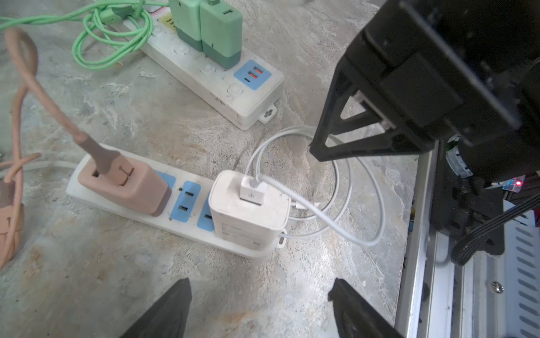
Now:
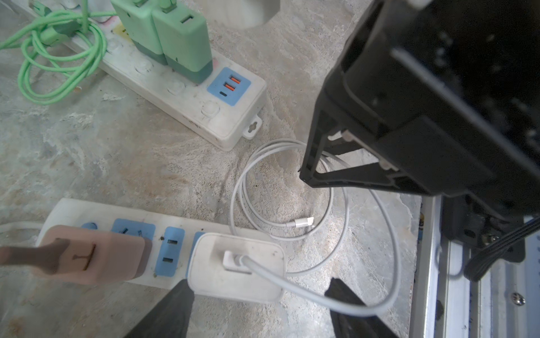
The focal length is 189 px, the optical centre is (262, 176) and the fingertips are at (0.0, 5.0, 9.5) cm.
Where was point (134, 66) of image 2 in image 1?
[173, 48]
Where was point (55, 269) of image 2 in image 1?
[107, 170]
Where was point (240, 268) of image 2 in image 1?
[252, 199]
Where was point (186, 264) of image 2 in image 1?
[199, 213]
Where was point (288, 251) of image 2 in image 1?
[291, 223]
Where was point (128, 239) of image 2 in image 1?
[157, 176]
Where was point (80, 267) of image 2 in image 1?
[120, 180]
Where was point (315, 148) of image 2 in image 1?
[329, 116]
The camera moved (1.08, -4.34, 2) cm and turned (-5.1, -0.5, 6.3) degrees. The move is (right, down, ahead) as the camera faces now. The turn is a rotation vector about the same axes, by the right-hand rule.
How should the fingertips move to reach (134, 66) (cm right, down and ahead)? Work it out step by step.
Match in image 1: (173, 48)
Lens distortion: small, but non-square pixels can throw off triangulation
Depth by eye ~ 19.5 cm
Right of the camera ~ -13.2 cm
Down from the camera ~ -10.7 cm
Offset = (right, down, depth) - fingertips = (-13.2, -10.7, 19.5) - (0.0, 5.0, 9.5) = (-13.2, -15.7, 10.0) cm
Between the fingers? no
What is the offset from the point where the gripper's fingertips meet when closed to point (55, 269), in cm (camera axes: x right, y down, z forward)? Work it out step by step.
Match in image 1: (107, 170)
Lens distortion: small
Without the rotation = (107, 170) rotated by (5.1, 0.5, -6.3) degrees = (109, 170)
Parallax in y = 170 - 269 = -99 px
Pixels from centre = 170 - 176 = -6 px
Depth = (focal length * move down - pixels from centre * move ahead) / parallax = (189 * (-4.34) - (-6) * 2) / (-99) = (-820.26 - (-12)) / (-99) = -808.26 / (-99) = 8.2 cm
Right of the camera ~ -9.0 cm
Down from the camera ~ 3.8 cm
Offset = (right, down, depth) - fingertips = (-9.0, 3.8, 8.2) - (0.0, 5.0, 9.5) = (-9.0, -1.2, -1.3) cm
Between the fingers? no
